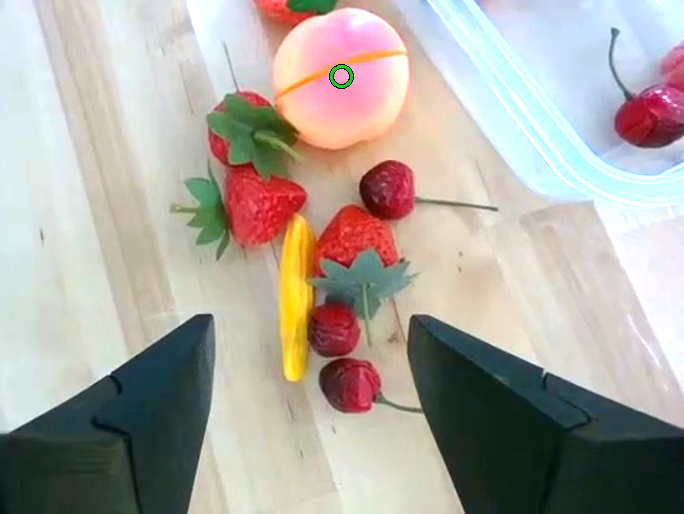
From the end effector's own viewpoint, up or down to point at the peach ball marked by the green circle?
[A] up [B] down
A
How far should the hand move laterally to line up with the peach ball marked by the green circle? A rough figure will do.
1 cm to the right.
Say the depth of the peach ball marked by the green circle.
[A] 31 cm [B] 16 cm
B
